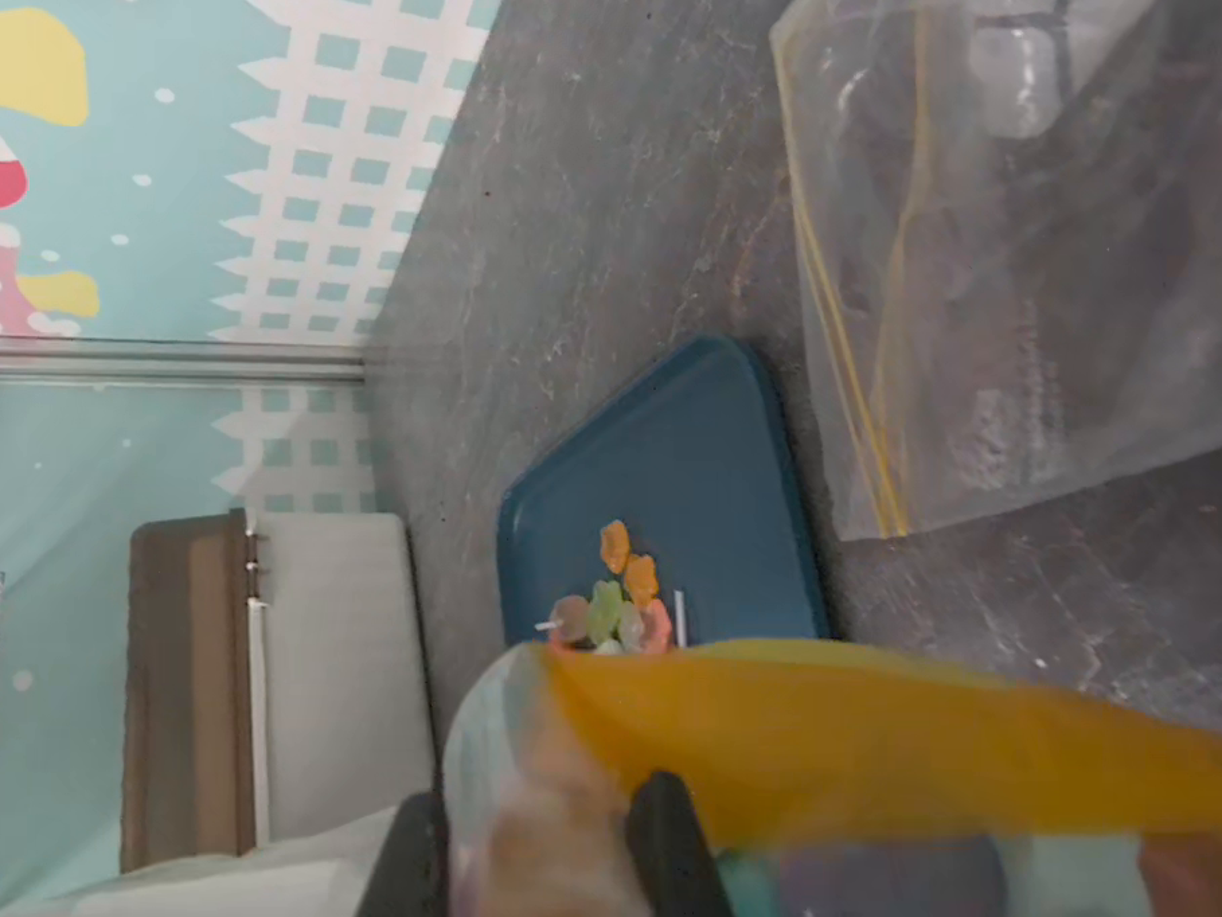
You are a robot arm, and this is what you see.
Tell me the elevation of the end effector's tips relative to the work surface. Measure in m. 0.173 m
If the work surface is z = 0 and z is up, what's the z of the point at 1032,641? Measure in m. 0.000 m
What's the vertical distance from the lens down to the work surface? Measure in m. 0.211 m
